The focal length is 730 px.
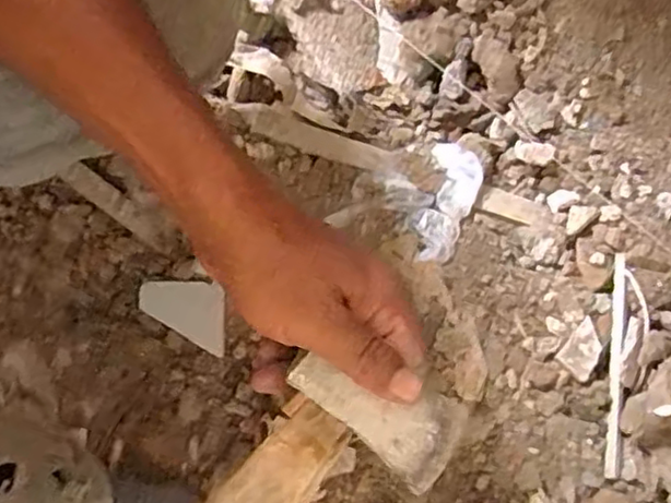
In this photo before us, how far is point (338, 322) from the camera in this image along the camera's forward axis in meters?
0.33

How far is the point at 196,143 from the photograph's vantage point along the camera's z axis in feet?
1.07

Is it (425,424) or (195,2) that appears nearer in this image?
(425,424)

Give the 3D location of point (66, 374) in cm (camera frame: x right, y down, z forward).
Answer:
(-20.4, 9.5, 57.4)

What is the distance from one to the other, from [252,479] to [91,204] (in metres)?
0.33

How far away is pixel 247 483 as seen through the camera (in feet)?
1.10

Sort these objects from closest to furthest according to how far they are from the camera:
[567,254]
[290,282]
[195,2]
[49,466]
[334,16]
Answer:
[290,282] → [195,2] → [49,466] → [567,254] → [334,16]

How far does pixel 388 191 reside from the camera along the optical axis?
57.9 centimetres

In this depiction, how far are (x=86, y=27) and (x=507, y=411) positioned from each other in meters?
0.37

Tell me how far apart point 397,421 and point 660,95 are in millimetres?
387

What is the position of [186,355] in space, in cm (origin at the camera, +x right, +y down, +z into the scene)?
(-11.5, 8.1, 57.8)

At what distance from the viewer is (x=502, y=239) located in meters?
0.57

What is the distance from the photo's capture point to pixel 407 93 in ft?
1.98

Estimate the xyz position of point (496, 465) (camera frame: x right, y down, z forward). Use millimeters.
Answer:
(117, 156, 519)

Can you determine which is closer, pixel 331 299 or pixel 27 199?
pixel 331 299

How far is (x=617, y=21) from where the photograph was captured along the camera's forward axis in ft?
1.91

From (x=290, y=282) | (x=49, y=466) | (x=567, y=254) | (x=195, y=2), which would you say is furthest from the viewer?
(x=567, y=254)

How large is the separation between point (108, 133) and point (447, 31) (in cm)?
33.7

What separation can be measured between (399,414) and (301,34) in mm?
390

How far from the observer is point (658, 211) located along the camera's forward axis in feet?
1.78

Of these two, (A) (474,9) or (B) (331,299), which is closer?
(B) (331,299)

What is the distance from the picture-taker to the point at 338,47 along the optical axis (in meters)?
0.63

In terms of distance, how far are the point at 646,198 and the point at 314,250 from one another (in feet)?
1.08
